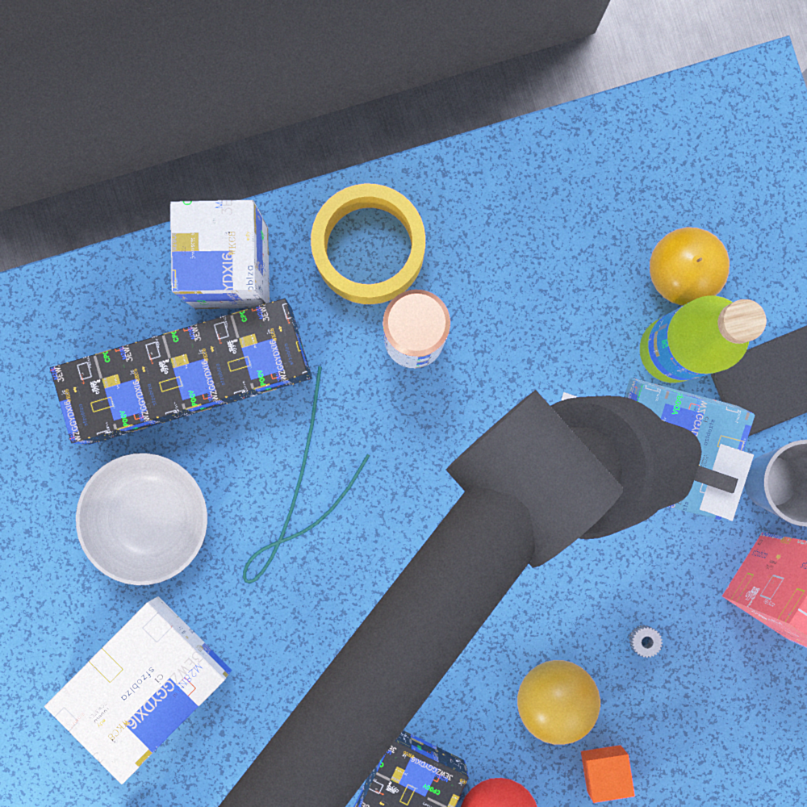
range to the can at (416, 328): 985 millimeters
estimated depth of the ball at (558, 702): 1036 millimeters
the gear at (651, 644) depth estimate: 1095 millimeters
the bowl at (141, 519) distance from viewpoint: 1106 millimeters
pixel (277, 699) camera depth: 1104 millimeters
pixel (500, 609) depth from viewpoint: 1109 millimeters
